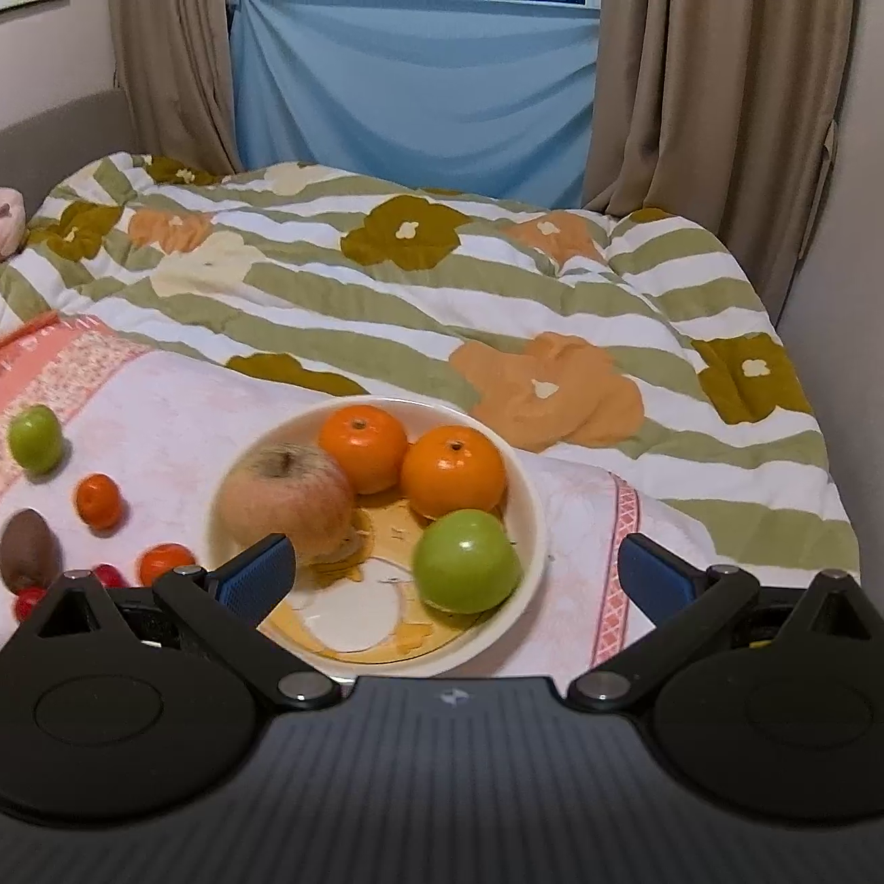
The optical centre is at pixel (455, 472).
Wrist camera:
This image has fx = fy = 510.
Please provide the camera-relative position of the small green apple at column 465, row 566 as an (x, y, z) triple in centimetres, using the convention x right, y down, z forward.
0.6, 7.0, 24.1
